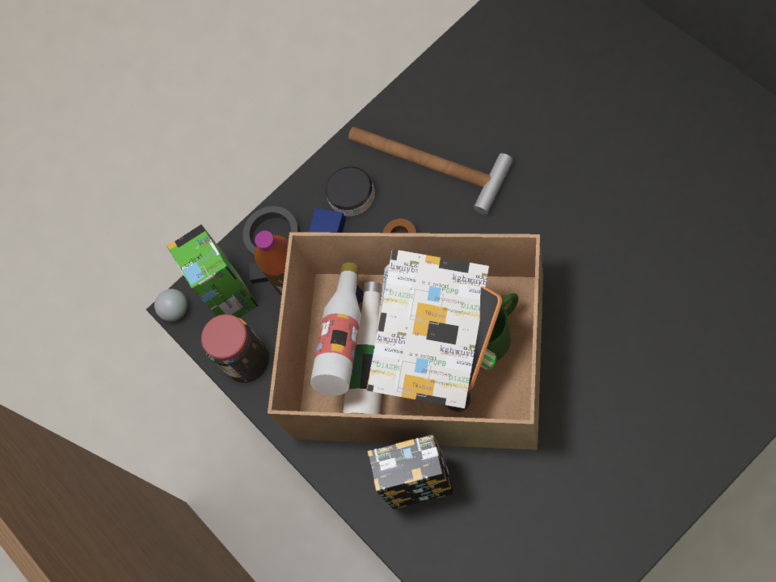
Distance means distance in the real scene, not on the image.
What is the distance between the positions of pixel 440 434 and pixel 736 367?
0.485 m

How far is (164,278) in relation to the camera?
114.38 inches

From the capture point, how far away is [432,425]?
5.307ft

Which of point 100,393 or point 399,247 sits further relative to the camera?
point 100,393

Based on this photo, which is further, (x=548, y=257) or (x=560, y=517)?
(x=548, y=257)

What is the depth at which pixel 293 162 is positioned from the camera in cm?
296.9

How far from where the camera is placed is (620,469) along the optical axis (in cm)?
168.4

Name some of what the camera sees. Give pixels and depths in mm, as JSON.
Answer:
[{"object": "book", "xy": [428, 328], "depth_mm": 1647}, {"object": "jar", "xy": [234, 348], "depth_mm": 1714}]

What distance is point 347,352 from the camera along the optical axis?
5.468 feet

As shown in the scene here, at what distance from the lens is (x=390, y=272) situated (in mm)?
1658

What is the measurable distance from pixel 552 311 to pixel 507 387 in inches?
5.96

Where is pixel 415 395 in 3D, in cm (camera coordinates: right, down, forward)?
(4.2, 15.9, 163.7)

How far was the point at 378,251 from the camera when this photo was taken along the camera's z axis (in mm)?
1768

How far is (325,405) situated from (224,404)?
3.302 ft

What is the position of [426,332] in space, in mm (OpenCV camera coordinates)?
(59, 64, 1647)

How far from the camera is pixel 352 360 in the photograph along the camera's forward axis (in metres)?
1.672

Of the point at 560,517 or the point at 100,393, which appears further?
the point at 100,393

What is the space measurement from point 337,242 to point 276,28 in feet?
5.165
